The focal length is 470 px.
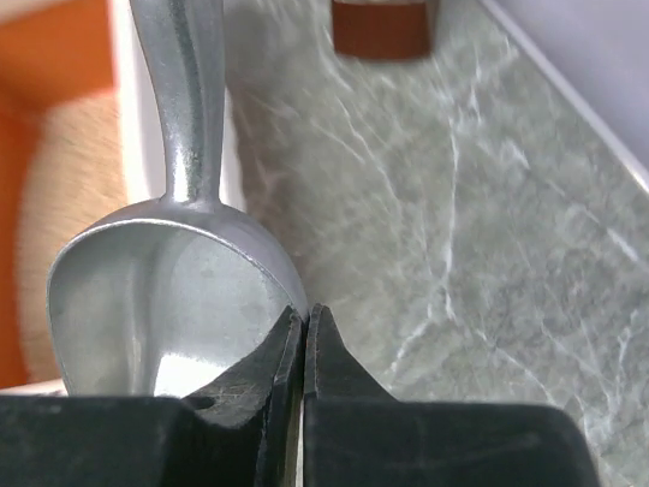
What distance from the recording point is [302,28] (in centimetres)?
47.9

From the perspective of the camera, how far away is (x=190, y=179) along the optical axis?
126 mm

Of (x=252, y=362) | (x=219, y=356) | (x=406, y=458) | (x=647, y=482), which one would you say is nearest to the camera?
(x=406, y=458)

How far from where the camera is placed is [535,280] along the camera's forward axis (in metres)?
0.377

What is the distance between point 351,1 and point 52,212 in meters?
0.341

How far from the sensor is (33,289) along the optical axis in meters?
0.440

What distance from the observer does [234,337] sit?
0.172 meters

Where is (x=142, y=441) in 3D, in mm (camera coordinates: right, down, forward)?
(-12, 13, 31)

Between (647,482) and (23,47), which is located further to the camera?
(23,47)

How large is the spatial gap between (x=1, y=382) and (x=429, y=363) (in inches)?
14.23

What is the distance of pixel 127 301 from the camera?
15.7cm

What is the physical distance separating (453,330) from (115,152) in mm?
363

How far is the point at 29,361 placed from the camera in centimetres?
42.5

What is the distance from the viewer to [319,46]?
469 millimetres

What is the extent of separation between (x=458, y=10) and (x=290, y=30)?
6.45 inches

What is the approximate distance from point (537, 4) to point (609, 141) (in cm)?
14.1

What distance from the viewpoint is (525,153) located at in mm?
403

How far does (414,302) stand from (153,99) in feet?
0.812

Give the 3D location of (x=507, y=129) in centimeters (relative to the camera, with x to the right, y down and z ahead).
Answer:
(15.9, -9.9, 41.1)

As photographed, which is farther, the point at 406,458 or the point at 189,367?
the point at 189,367

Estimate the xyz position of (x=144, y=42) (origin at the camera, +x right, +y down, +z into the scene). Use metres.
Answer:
(-0.040, -0.044, 0.105)

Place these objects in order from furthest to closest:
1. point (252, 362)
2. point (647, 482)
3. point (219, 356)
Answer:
point (647, 482)
point (219, 356)
point (252, 362)

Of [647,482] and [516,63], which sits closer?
[647,482]
